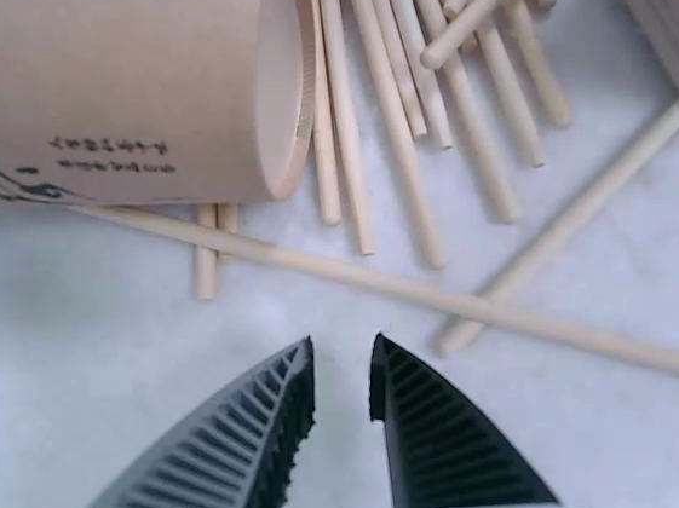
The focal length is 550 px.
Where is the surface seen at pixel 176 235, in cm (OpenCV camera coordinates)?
(-5.2, -0.6, 17.4)

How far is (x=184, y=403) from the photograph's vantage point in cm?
17.8

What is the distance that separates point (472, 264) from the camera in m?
0.174

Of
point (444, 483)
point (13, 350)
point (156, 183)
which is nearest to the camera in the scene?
point (444, 483)

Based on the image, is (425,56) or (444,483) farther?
(425,56)

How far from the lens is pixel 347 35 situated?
182 millimetres

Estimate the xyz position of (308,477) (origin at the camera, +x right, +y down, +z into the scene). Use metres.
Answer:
(-0.010, 0.070, 0.174)

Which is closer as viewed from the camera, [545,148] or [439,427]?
[439,427]

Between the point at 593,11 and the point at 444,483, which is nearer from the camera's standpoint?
the point at 444,483

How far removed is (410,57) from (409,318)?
0.270 feet

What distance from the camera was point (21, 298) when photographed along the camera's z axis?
0.608 ft

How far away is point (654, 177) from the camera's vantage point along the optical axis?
171 mm

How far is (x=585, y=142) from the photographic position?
17.4 centimetres

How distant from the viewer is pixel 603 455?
0.549ft

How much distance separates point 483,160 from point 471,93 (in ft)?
0.070

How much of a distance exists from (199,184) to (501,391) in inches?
4.32

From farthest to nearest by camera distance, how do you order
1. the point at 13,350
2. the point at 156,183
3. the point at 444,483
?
the point at 13,350 → the point at 156,183 → the point at 444,483

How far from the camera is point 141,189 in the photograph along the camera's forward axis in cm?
13.3

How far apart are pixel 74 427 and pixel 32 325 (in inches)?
1.45

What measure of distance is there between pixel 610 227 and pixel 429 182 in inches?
2.23

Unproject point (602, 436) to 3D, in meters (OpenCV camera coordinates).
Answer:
(0.079, 0.055, 0.168)

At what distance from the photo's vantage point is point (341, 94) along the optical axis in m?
0.172

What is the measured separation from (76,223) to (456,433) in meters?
0.145
